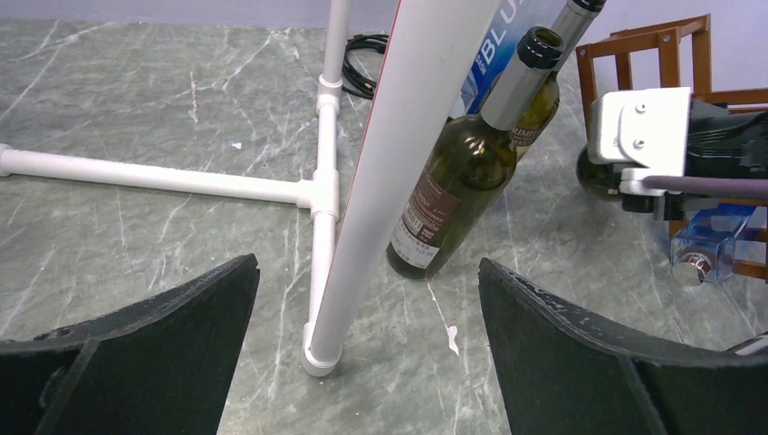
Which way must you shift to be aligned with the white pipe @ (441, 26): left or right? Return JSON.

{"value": "right"}

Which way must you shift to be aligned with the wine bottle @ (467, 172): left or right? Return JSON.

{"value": "right"}

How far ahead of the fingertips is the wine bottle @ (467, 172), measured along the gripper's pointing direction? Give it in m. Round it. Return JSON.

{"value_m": 0.16}

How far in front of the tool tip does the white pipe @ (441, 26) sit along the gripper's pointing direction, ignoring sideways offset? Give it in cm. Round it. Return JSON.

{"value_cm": 2}

